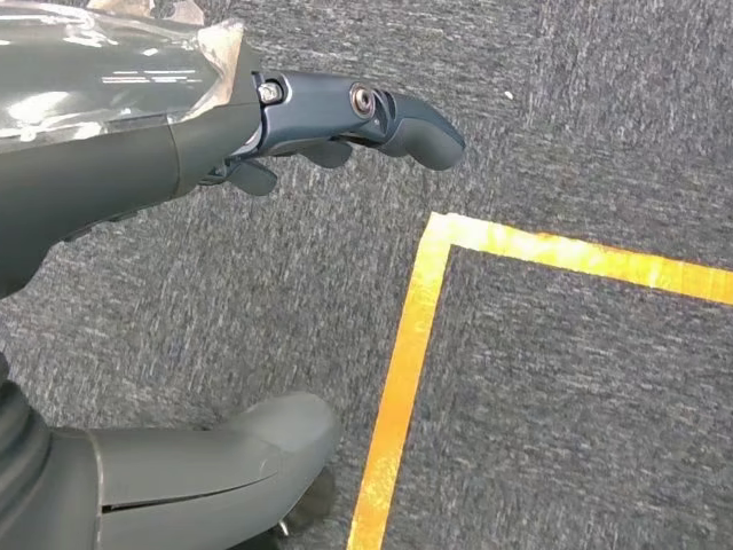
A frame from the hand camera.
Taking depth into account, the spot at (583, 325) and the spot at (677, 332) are seven centimetres apart.
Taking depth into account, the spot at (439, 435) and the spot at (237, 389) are sixteen centimetres apart.
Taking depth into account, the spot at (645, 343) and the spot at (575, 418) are eight centimetres apart.
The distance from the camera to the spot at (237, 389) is thirty-nine centimetres.
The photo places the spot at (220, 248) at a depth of forty-two centimetres.
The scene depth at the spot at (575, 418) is thirty-eight centimetres.
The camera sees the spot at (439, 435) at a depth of thirty-eight centimetres.
